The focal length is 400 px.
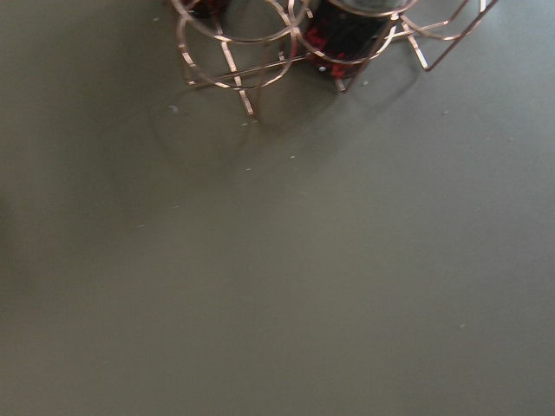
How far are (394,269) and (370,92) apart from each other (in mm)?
164

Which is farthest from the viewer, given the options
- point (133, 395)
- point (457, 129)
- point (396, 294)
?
point (457, 129)

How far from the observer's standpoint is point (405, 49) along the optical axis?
391mm

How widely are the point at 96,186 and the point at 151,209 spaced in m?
0.05

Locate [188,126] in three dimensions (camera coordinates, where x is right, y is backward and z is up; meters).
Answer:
(-0.077, -0.347, 0.072)

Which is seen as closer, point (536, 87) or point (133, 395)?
point (133, 395)

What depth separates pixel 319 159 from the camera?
0.36m

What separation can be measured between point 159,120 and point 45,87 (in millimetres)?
98

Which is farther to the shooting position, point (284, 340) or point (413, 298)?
point (413, 298)

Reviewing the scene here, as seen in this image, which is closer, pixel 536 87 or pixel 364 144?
pixel 364 144

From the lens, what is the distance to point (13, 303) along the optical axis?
0.994 ft

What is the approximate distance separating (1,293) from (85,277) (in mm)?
61

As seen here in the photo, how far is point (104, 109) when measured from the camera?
0.34 meters

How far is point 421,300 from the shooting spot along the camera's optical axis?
0.35 metres

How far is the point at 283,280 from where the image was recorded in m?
0.33

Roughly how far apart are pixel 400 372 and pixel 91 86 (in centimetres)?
35.2

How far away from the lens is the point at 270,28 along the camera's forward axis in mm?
375

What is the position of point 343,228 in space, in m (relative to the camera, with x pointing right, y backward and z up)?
(0.057, -0.348, -0.016)

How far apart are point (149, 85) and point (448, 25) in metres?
0.30

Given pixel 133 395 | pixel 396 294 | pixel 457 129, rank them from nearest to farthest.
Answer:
1. pixel 133 395
2. pixel 396 294
3. pixel 457 129

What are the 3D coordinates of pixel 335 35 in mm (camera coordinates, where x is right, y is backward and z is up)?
(43, -303, 132)

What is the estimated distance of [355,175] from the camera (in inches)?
14.12

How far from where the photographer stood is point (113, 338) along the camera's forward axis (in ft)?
1.01
